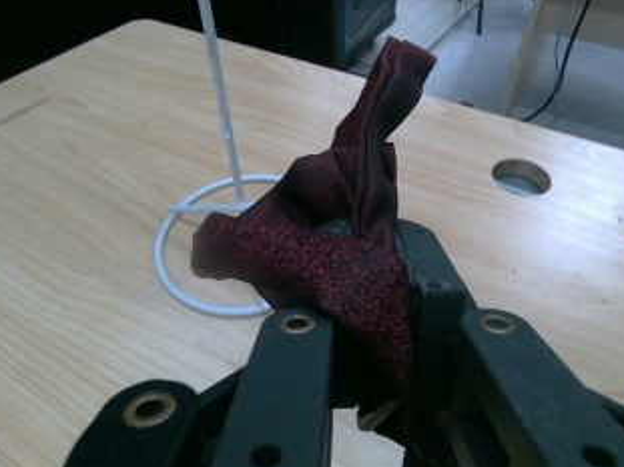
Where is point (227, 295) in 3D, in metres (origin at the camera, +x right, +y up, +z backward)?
(-0.056, -0.042, -0.296)

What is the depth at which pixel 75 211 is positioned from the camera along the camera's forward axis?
0.36 meters

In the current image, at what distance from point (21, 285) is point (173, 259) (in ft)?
0.34

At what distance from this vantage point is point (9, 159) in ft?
1.36

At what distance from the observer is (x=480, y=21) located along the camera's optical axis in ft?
6.76

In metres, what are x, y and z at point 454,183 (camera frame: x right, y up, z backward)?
(0.119, 0.042, -0.359)

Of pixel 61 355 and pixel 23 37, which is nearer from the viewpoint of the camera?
pixel 61 355

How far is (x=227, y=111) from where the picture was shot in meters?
0.26

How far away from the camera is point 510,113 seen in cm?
153.9

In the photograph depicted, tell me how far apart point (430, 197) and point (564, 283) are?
117 millimetres

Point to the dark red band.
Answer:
(344, 225)

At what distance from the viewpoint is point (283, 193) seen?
5.02 inches

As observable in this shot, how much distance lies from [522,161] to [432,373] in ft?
1.16

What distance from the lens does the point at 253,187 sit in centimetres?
36.7

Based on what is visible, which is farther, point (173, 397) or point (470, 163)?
point (470, 163)

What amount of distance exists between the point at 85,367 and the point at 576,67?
81.98 inches

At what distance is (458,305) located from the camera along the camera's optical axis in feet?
0.25

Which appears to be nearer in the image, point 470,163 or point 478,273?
point 478,273
